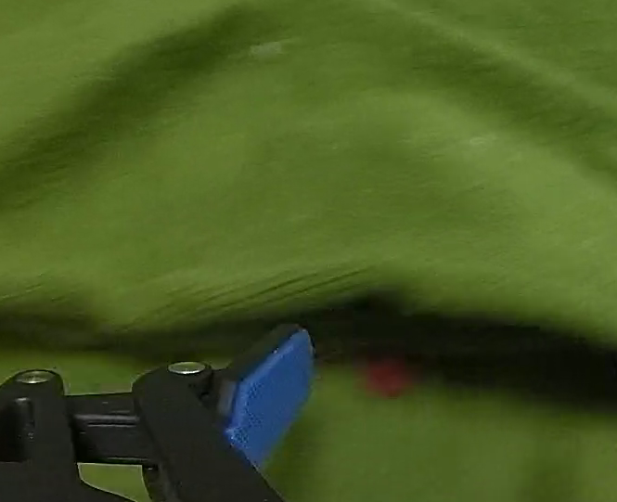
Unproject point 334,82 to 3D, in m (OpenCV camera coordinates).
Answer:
(0.008, -0.054, 0.219)

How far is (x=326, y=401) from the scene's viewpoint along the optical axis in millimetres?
206

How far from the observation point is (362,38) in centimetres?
22.3

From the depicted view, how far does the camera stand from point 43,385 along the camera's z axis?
10.2 centimetres

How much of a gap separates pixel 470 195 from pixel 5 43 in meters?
0.17

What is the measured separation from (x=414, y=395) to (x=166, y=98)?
0.12m

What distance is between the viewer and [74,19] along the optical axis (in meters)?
0.23

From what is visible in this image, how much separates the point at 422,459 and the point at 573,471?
48mm

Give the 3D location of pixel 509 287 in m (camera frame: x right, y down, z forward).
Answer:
(0.056, 0.011, 0.189)

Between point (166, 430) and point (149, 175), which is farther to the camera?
point (149, 175)

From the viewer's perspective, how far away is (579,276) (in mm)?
191

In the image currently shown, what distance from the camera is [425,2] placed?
23.0cm

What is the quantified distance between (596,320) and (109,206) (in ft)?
0.47

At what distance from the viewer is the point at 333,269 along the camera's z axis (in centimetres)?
19.1

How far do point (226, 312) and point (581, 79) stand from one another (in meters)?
0.14

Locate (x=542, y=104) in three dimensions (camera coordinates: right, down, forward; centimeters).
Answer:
(7.8, -4.9, 21.9)

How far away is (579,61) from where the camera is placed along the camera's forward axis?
0.737 ft

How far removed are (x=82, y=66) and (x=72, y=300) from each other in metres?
0.07

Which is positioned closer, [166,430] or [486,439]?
[166,430]

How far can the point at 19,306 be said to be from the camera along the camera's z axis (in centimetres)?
18.4

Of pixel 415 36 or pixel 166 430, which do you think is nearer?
pixel 166 430
